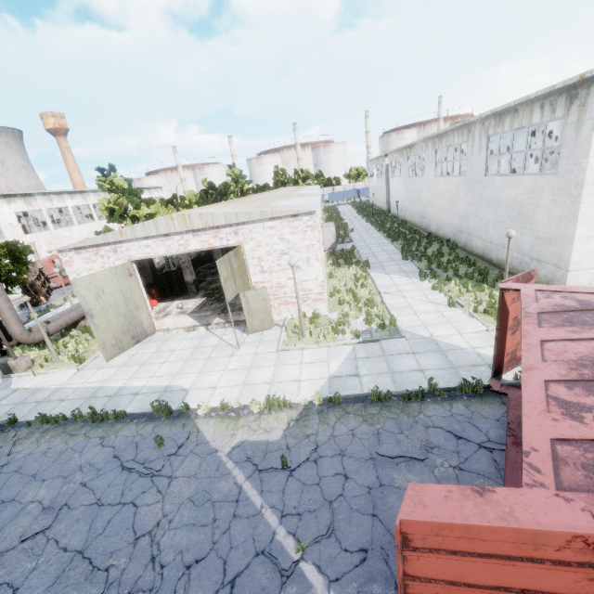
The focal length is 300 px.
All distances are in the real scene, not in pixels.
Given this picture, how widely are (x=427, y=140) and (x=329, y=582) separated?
2905cm

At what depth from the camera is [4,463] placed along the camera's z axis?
8.57 meters

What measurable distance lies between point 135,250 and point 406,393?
519 inches

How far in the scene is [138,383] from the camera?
11.4m

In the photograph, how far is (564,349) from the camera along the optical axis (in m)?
4.73

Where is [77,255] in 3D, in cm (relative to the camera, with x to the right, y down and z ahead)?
(-1065, -200, 1441)

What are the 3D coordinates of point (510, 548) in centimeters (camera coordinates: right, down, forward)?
(197, 231, 274)

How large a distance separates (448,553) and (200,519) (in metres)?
5.33

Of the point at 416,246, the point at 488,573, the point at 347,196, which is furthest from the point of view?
the point at 347,196

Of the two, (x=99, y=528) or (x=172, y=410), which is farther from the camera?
(x=172, y=410)

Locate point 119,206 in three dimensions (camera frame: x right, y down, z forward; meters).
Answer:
(-15.39, -7.84, 25.72)

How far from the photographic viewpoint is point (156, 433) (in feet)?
28.8

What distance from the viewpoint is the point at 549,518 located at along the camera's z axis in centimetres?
262

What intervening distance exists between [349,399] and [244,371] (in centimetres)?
418

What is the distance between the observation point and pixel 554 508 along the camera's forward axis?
8.80 ft

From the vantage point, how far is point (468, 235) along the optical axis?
783 inches

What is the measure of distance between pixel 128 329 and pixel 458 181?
73.1ft

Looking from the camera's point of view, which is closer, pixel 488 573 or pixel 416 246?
pixel 488 573

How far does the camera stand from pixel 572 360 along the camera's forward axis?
446 cm

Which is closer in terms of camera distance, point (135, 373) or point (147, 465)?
point (147, 465)

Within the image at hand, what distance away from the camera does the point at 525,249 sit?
14.3m

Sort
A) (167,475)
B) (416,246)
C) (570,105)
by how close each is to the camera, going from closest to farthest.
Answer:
(167,475)
(570,105)
(416,246)

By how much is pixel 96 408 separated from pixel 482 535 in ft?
38.4
